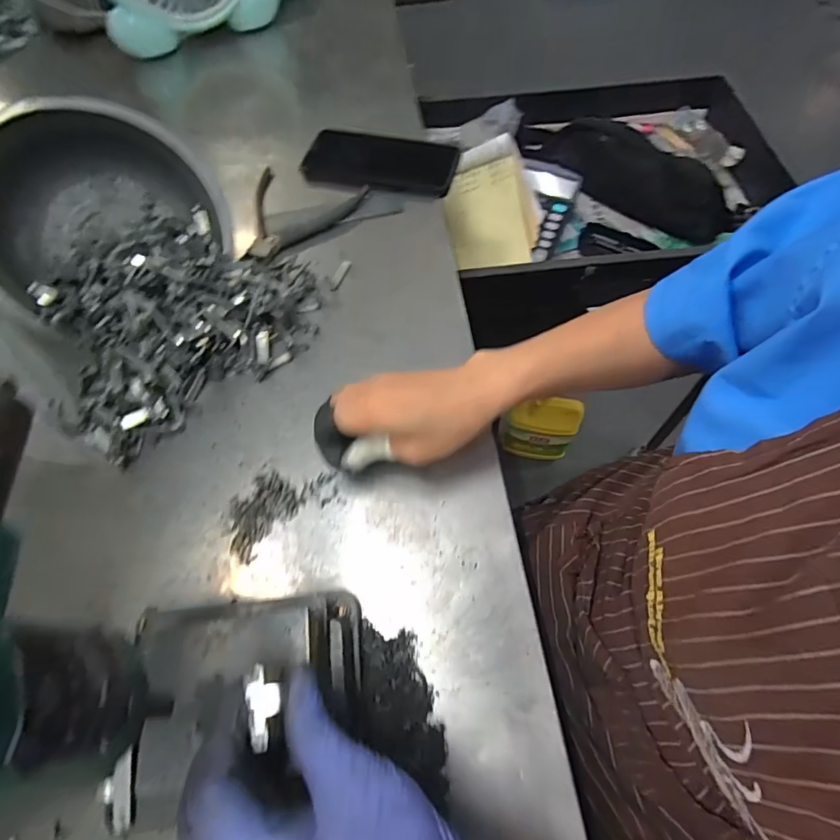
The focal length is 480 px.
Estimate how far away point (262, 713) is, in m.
0.203
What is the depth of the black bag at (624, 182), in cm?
69.0
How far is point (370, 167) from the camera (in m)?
0.508
